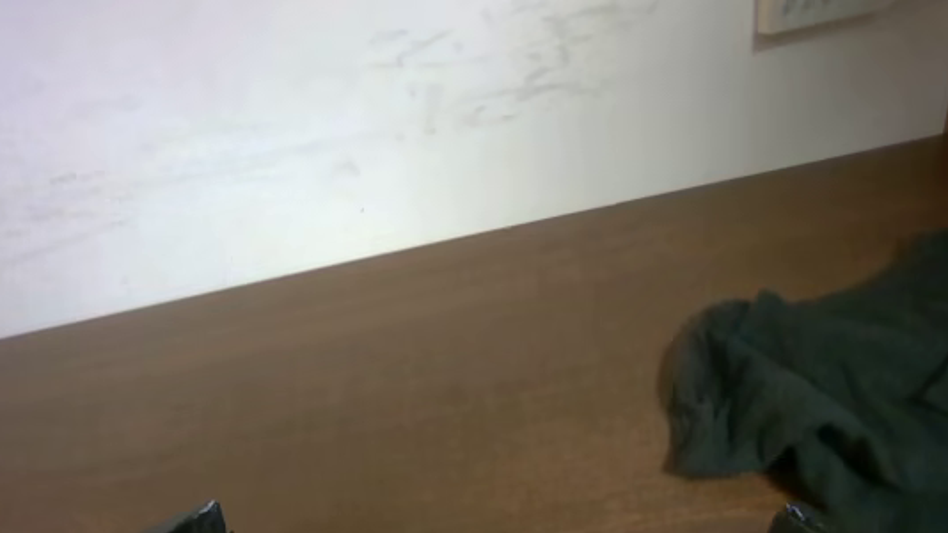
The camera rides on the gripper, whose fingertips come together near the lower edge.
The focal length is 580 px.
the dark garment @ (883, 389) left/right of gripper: right
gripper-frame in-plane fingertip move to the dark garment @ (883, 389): 21.9 cm to the right, 10.2 cm down
